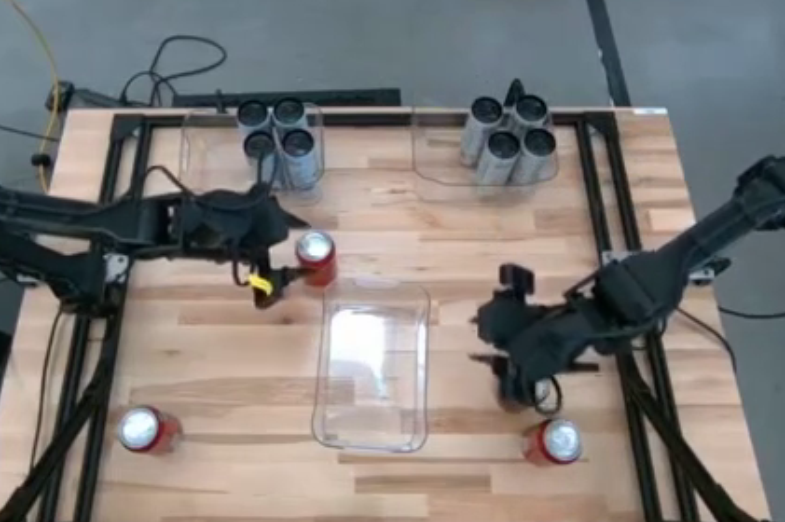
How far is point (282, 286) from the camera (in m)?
0.819
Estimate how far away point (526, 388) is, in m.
0.740
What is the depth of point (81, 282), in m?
0.882
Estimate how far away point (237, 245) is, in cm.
81.0
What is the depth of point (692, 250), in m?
0.647
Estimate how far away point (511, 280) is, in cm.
78.8
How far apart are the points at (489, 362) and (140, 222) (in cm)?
48.8
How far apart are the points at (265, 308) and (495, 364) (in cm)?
32.2
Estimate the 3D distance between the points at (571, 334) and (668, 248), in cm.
15.0
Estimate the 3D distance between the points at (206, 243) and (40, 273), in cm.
27.4
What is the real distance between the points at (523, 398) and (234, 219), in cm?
42.0
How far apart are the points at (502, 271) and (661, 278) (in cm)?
20.7
